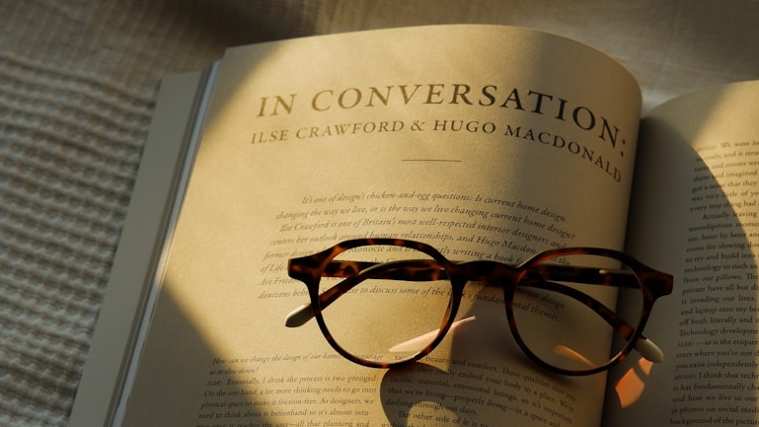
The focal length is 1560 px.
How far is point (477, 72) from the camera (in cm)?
60.3
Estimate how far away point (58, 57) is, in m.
0.688
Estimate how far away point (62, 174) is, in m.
0.661
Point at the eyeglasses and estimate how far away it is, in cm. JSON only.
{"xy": [433, 292], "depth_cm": 56.8}
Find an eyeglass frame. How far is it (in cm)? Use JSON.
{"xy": [481, 275], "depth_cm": 56.1}
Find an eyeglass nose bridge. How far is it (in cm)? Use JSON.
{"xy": [484, 273], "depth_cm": 56.0}
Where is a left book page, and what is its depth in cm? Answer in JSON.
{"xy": [104, 370], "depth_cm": 61.6}
